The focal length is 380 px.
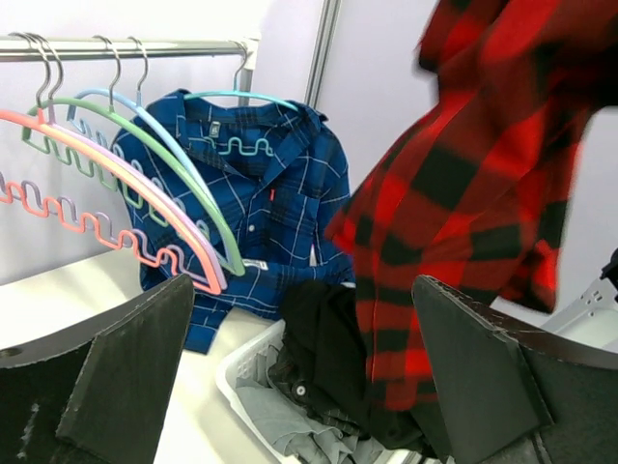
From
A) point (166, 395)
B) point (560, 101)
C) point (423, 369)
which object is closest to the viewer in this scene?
point (166, 395)

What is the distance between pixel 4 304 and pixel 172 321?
2.437 feet

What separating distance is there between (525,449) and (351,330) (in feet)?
1.619

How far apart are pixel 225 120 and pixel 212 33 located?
247 millimetres

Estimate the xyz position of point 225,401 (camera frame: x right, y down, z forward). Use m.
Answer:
(-0.136, 0.266, 0.600)

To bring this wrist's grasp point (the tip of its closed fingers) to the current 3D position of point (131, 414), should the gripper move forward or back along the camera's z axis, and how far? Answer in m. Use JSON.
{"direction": "back", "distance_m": 0.054}

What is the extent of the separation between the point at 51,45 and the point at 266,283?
0.473m

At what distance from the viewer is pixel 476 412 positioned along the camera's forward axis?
0.096 m

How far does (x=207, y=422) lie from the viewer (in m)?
0.568

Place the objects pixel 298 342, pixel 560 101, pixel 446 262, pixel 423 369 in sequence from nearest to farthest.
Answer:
pixel 560 101, pixel 446 262, pixel 423 369, pixel 298 342

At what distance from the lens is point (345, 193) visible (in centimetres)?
75.7

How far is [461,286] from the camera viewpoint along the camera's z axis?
285 mm

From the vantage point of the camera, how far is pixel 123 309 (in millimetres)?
103

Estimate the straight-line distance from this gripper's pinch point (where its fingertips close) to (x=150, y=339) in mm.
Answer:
62

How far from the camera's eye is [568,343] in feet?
0.269

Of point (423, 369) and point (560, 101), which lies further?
point (423, 369)

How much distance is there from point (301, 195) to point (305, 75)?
48.0 centimetres

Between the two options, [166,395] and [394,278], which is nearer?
[166,395]

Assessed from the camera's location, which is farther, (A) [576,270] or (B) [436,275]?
(A) [576,270]

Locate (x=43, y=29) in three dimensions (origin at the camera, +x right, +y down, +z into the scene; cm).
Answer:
(-39.7, -30.6, 55.5)

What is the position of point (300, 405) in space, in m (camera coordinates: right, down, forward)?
(-0.013, 0.224, 0.493)

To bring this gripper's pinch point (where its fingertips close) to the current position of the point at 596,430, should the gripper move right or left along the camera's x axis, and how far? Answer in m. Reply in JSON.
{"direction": "right", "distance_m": 0.047}

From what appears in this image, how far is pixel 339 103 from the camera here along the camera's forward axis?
1.021m

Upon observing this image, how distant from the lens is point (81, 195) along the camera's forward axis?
0.733m

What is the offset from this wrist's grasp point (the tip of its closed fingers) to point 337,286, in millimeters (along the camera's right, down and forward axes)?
(47, 66, 478)

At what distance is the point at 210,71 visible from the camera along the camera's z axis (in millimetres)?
801

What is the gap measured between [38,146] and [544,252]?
743 mm
